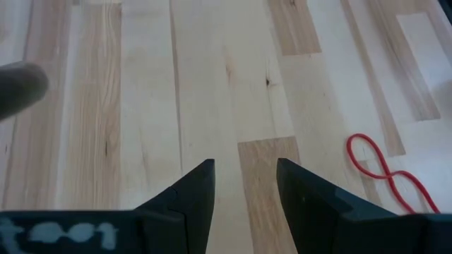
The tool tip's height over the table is 61 millimetres.
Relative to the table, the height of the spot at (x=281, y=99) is 0 millimetres.
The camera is 171 millimetres above the table.
